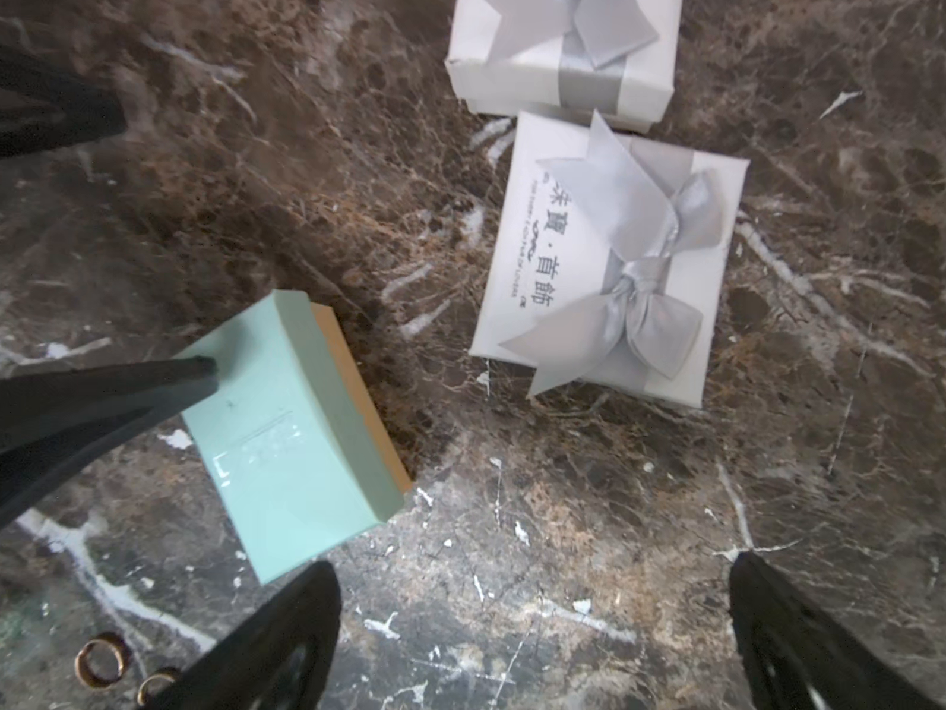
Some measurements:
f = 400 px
To line the gripper up with the smaller box at pixel <548, 79>, it should move 0.4 cm to the right and 10.4 cm up.
In the photo, the teal box at pixel <306, 488> is found to the left of the gripper.
To be level with the teal box at pixel <306, 488>, the gripper must still advance 3.4 cm.
